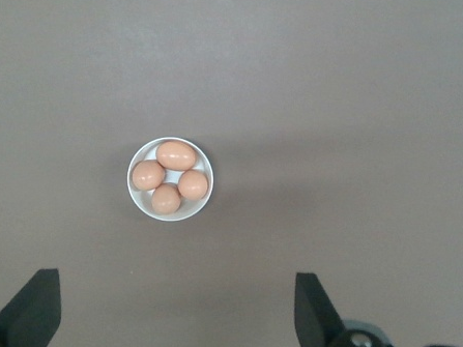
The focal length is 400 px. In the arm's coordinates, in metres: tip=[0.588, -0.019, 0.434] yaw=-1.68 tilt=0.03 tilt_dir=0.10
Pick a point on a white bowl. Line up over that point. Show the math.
White bowl: pixel (141, 198)
Where the gripper would land: (198, 151)
Error right in the image ≈ -0.082 m
Error up in the image ≈ -0.064 m
Image right, in the arm's axes = (cos(yaw), sin(yaw)) = (cos(-1.68), sin(-1.68)) = (-0.109, -0.994)
Image up, in the arm's axes = (-sin(yaw), cos(yaw)) = (0.994, -0.109)
Move = error right · image right + error up · image up = -0.082 · (-0.109, -0.994) + (-0.064) · (0.994, -0.109) = (-0.055, 0.088) m
Goal = tip + move = (0.588, -0.019) + (-0.055, 0.088) = (0.533, 0.069) m
Length of the move = √((-0.055)² + 0.088²) = 0.104 m
Lined up to begin with (within 0.02 m)? 0.104 ≥ 0.02, so no
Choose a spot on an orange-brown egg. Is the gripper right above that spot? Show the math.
Orange-brown egg: pixel (167, 200)
Where the gripper would land: (198, 151)
Error right in the image ≈ -0.044 m
Error up in the image ≈ -0.064 m
Image right, in the arm's axes = (cos(yaw), sin(yaw)) = (cos(-1.68), sin(-1.68)) = (-0.109, -0.994)
Image up, in the arm's axes = (-sin(yaw), cos(yaw)) = (0.994, -0.109)
Move = error right · image right + error up · image up = -0.044 · (-0.109, -0.994) + (-0.064) · (0.994, -0.109) = (-0.059, 0.051) m
Goal = tip + move = (0.588, -0.019) + (-0.059, 0.051) = (0.529, 0.032) m
Length of the move = √((-0.059)² + 0.051²) = 0.078 m
Lined up (within 0.02 m)? 0.078 ≥ 0.02, so no
